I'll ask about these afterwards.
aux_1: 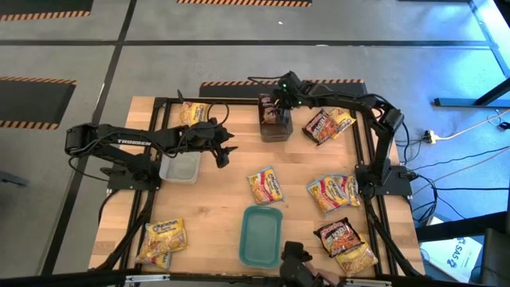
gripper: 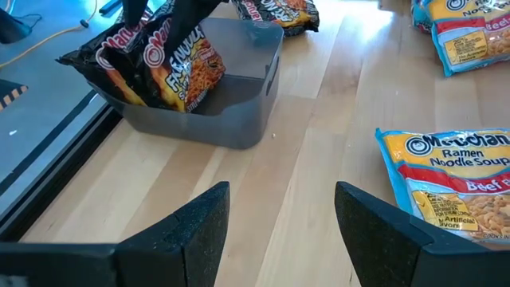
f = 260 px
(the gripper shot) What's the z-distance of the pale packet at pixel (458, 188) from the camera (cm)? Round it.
23
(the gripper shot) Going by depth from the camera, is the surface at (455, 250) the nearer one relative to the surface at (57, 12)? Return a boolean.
true
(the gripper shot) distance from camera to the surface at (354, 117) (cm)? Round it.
32
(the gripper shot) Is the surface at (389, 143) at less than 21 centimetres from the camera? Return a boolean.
false
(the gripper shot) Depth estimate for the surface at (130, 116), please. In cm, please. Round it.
30
